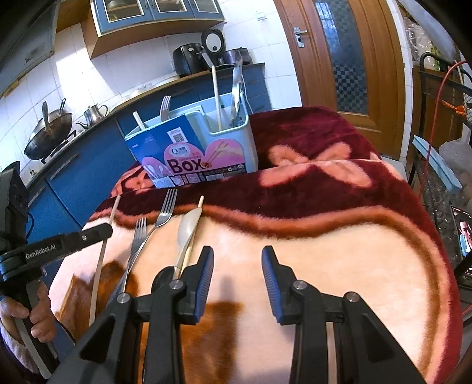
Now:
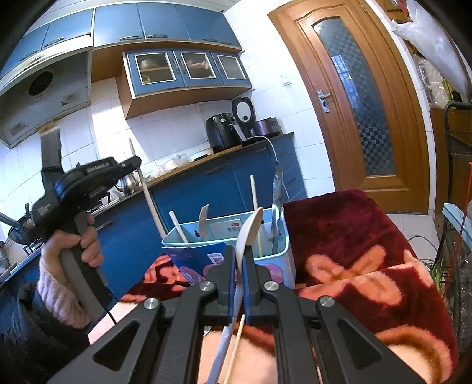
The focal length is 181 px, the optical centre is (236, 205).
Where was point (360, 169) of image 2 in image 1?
[331, 103]
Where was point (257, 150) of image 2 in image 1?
[225, 76]
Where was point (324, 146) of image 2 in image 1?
[295, 78]
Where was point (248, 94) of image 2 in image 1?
[219, 27]
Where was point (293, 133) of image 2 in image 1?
[263, 64]
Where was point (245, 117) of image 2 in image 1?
[215, 48]
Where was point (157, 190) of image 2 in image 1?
[122, 116]
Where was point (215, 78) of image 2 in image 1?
[185, 11]
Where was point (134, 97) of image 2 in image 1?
[100, 34]
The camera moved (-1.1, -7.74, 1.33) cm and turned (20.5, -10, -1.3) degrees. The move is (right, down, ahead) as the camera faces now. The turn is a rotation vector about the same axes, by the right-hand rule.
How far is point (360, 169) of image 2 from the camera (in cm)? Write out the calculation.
Match in image 1: (331, 103)
Lens distortion: too large to triangulate
Depth ≈ 114.3 cm
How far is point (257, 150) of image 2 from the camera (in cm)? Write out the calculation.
Match in image 1: (225, 76)
Lens distortion: too large to triangulate
Depth ≈ 116.5 cm
